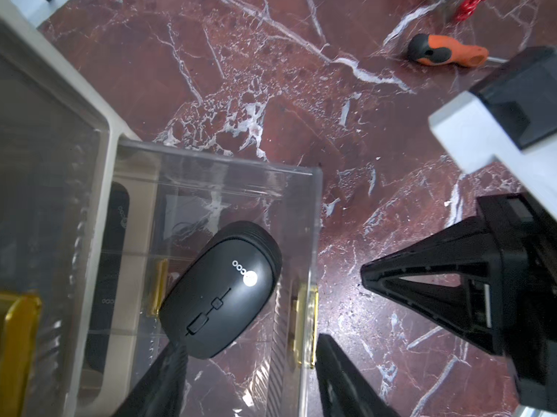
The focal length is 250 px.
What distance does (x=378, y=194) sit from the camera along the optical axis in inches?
12.57

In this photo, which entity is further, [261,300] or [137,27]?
[137,27]

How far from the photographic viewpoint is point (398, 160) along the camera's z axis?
0.329 metres

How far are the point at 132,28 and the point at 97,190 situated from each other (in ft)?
0.878

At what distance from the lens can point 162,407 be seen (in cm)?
6.8

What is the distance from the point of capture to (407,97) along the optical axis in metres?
0.341

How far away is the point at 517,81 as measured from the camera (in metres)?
0.109

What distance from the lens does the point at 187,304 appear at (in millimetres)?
164

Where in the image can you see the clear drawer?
(314, 215)

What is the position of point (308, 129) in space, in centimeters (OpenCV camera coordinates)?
(3.5, -9.1, 31.1)

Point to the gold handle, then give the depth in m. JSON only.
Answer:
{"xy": [300, 322], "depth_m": 0.145}

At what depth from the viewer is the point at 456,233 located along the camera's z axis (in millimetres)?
169

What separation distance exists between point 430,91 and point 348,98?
0.372 feet

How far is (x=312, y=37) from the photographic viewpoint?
32.4 cm

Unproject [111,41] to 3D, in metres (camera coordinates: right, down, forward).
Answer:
(-0.203, -0.191, 0.275)

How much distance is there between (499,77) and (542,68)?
1.2cm

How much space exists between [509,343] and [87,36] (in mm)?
457

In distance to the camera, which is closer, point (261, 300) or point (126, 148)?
point (126, 148)

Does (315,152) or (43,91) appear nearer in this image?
(43,91)
